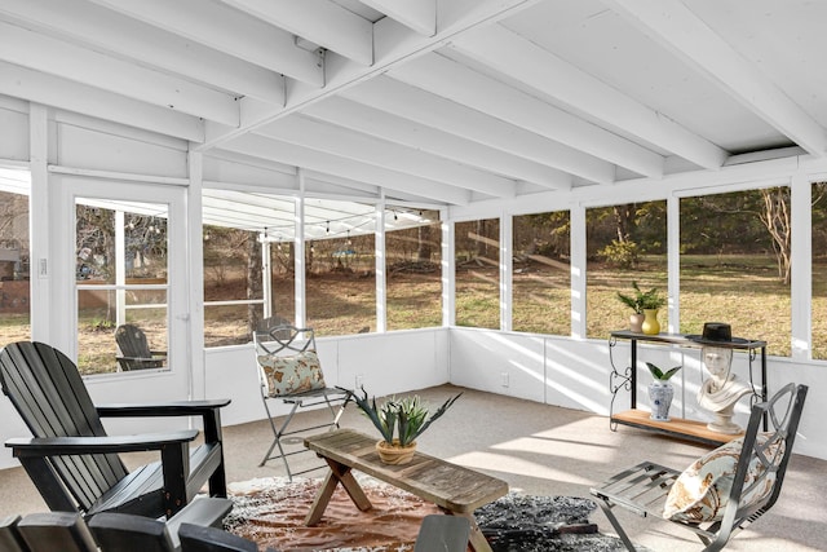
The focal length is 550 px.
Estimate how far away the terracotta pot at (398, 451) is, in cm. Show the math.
Edges: (376, 448), (415, 451)
Actual span ≈ 19.3 cm
Span in pixels = √((415 - 376)² + (451 - 448)²) = 39 px
Distance from the camera = focal length · actual span / span in pixels = 550 · 19.3 / 39 = 272.2 cm
